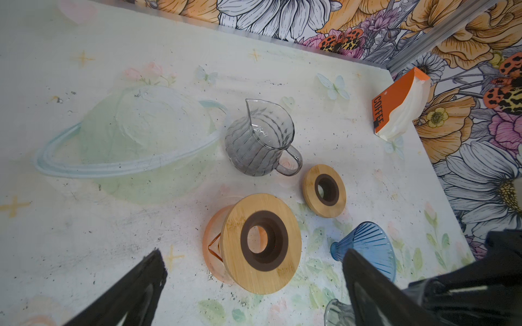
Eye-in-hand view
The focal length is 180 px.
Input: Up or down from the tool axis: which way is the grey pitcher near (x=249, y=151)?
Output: It's down.
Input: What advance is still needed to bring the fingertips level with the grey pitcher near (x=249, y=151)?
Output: The grey pitcher near (x=249, y=151) is 7.9 in ahead.
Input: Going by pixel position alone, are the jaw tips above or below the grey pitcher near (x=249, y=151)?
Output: The jaw tips appear below the grey pitcher near (x=249, y=151) in the photo.
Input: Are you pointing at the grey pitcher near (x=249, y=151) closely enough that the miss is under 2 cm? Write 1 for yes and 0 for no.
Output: 0
